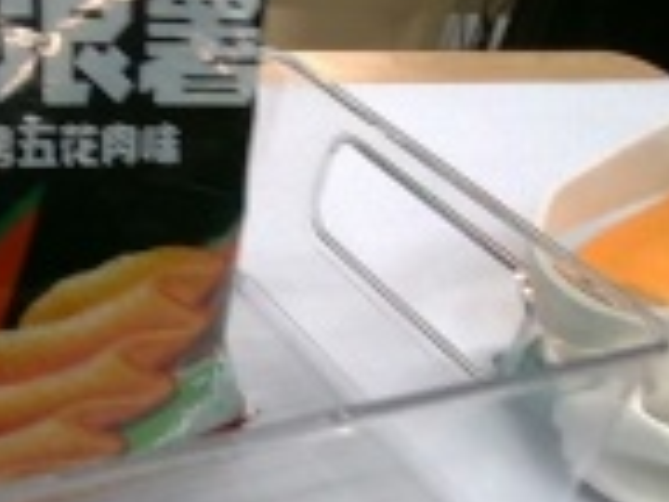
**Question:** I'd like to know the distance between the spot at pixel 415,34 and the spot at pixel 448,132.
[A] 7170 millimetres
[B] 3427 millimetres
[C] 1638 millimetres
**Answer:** [C]

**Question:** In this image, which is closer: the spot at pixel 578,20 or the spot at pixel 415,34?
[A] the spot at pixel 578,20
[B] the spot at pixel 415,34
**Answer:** [A]

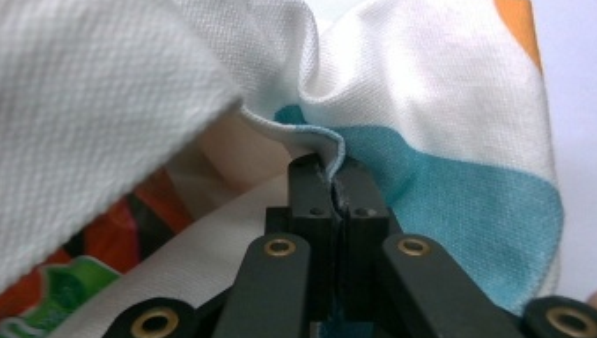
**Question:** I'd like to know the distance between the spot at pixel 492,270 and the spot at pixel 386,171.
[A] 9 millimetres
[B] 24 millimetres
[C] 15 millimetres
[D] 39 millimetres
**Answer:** [D]

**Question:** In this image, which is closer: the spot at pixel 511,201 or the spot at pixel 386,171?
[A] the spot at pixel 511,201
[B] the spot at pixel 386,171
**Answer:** [A]

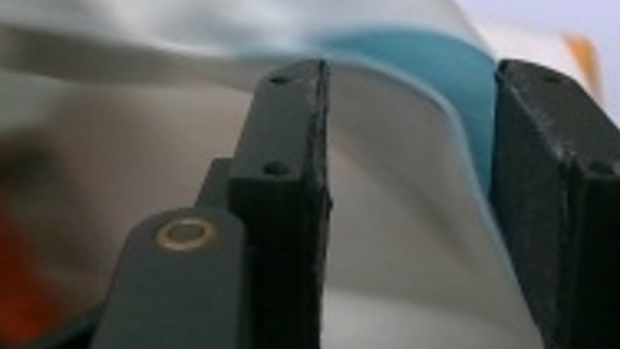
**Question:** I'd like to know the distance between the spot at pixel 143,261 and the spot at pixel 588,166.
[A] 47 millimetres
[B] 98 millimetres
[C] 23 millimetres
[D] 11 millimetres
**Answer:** [A]

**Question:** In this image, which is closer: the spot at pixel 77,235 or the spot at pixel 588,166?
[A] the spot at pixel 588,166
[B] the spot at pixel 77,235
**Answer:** [A]

